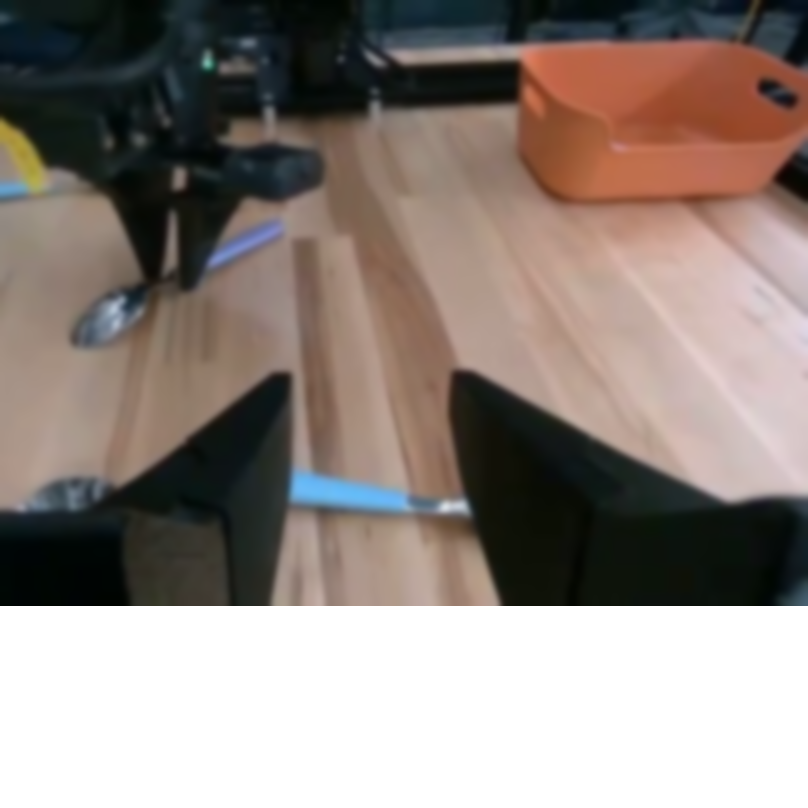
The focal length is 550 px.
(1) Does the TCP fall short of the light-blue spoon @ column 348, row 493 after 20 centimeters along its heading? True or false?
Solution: False
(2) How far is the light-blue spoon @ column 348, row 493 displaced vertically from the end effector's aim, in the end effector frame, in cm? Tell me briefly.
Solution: Should be 10.9 centimeters down.
